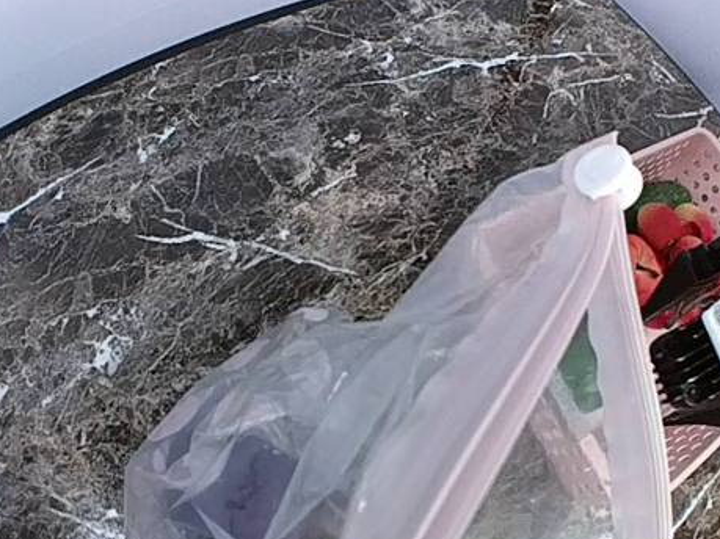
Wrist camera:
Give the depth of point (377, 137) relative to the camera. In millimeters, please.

roughly 454 millimeters

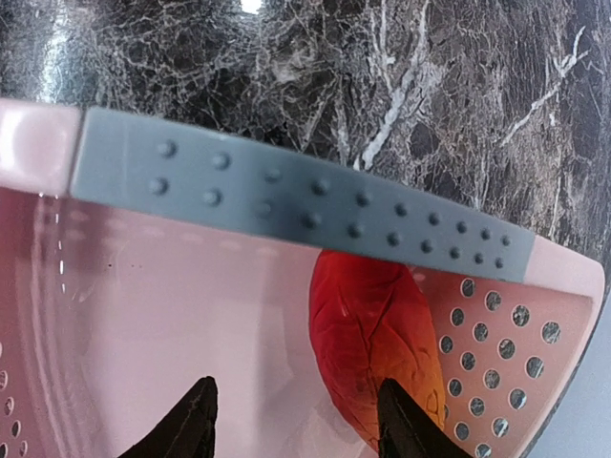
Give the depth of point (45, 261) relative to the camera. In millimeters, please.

roughly 102 millimeters

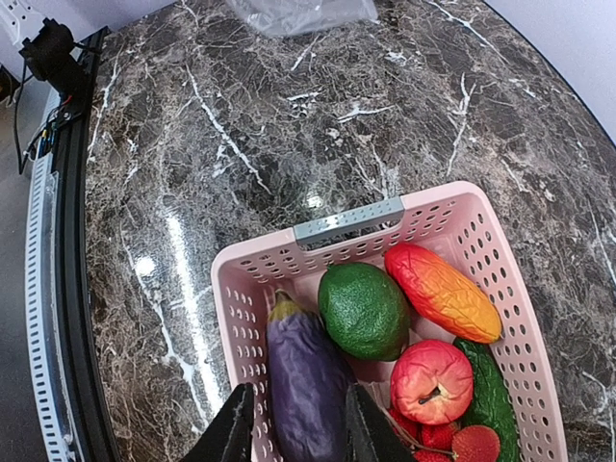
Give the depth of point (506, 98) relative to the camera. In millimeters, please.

roughly 344 millimeters

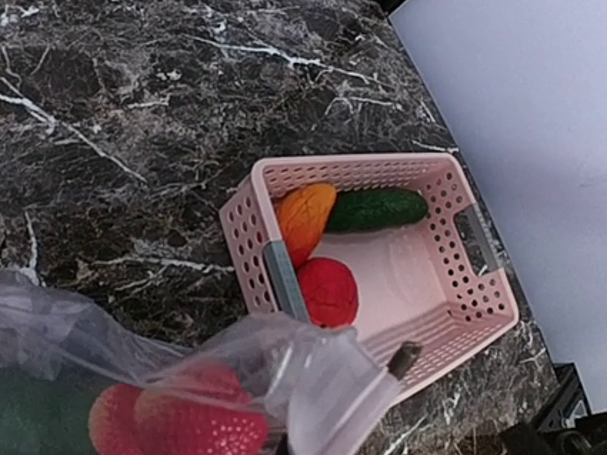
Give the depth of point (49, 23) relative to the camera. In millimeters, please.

roughly 388 millimeters

